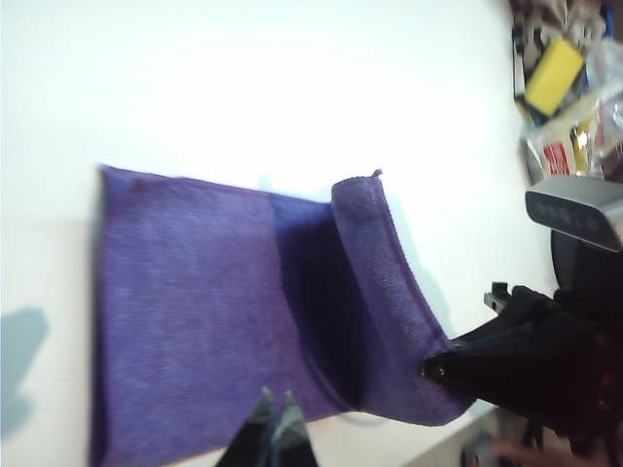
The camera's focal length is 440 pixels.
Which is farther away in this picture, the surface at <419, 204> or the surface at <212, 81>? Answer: The surface at <419, 204>.
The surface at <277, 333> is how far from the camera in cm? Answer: 27.9 cm.
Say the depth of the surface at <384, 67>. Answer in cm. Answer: 43.6 cm.
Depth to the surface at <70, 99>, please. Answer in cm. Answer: 21.1 cm.
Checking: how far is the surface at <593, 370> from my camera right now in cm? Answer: 21.7 cm.
